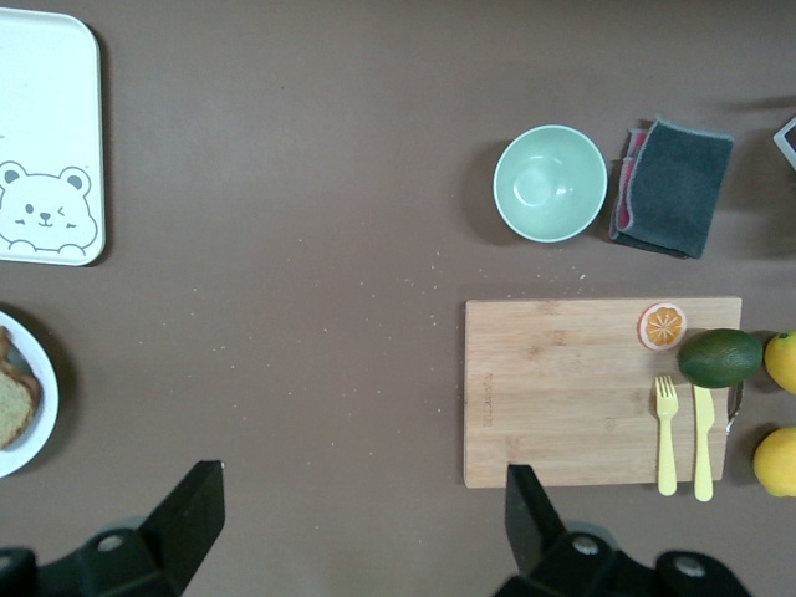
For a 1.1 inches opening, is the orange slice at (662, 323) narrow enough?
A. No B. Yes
A
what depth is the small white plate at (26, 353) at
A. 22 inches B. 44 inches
A
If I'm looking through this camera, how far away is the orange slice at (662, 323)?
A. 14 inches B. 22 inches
B
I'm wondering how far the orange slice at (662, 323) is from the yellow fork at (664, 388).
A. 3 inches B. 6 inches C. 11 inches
A
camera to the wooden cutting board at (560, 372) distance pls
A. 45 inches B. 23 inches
B
